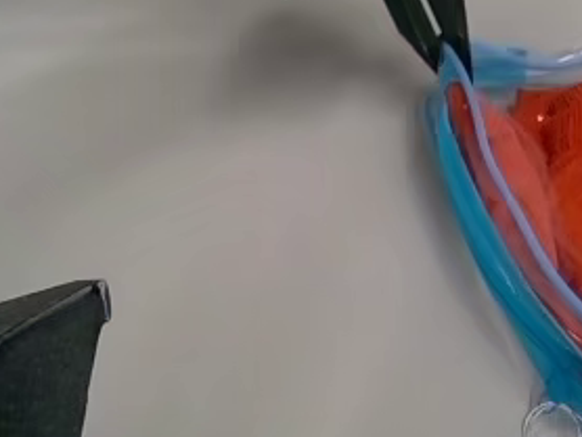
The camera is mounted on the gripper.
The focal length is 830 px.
- The point at (84,172) or the point at (413,369): which one is nearer the camera?
- The point at (413,369)
- Depth to the point at (99,63), please.
- 15.5 in
- Please tell me the depth of the point at (442,316) as seen from the camera.
- 11.5 in
- I'm wondering how far the point at (84,172) is from the point at (99,63).
- 3.2 in
